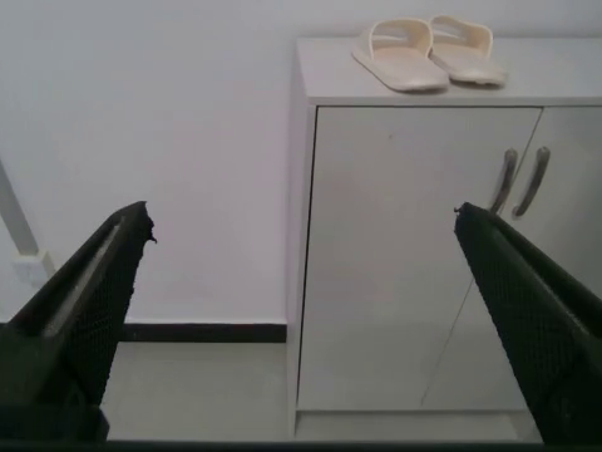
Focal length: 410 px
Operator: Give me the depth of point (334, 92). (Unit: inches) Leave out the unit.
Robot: 15
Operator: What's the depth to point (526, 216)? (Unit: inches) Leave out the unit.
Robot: 19
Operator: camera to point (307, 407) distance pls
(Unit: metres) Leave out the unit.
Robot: 0.70
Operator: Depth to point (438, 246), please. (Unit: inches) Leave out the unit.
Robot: 19
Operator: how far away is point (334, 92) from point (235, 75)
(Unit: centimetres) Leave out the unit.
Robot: 27
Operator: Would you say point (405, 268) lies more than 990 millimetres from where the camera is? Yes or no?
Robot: no
